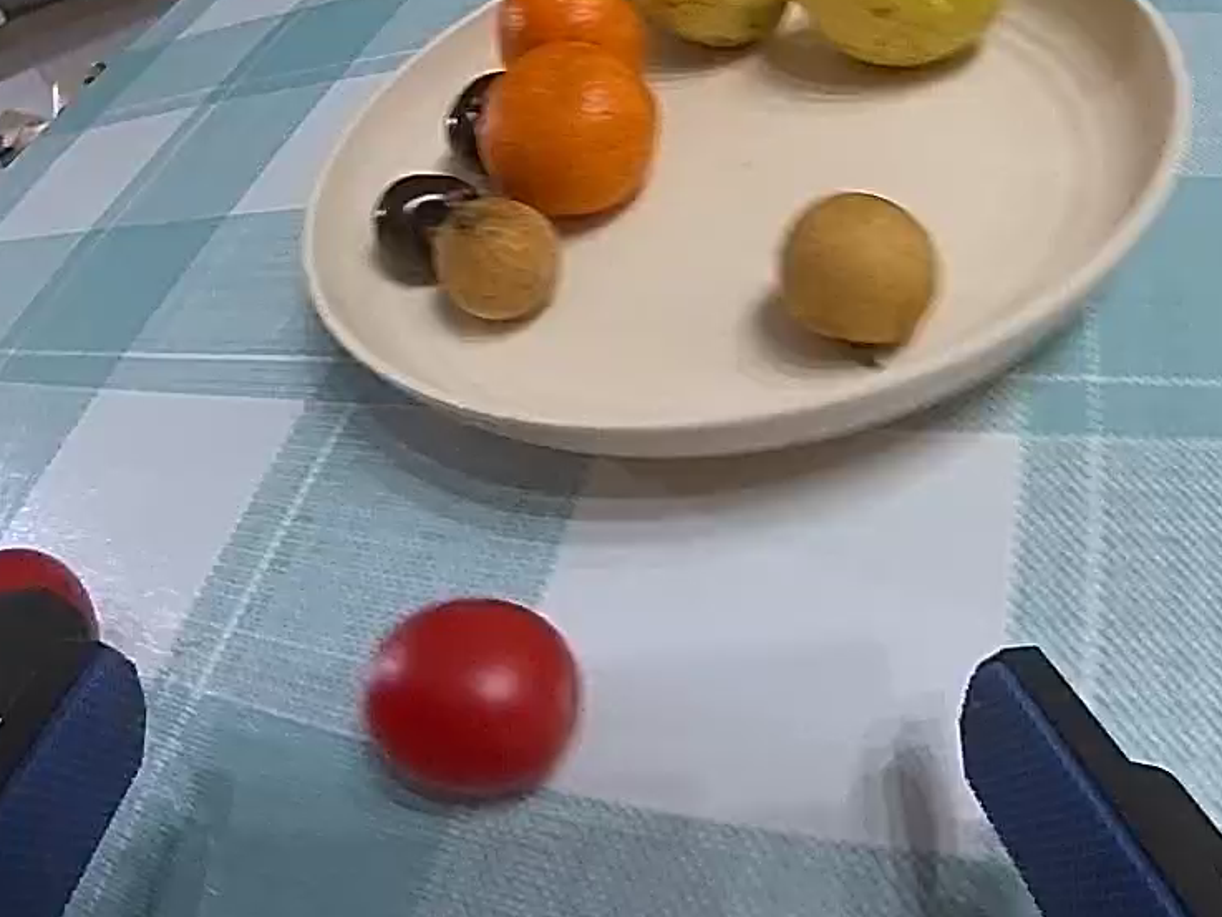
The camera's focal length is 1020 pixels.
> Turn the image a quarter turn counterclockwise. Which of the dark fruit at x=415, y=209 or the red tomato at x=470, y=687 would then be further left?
The dark fruit.
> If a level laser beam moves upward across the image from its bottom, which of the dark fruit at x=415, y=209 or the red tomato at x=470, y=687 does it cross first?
The red tomato.
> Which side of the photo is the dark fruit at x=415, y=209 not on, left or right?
Right.
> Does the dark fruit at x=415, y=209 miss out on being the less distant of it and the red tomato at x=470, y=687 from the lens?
Yes.
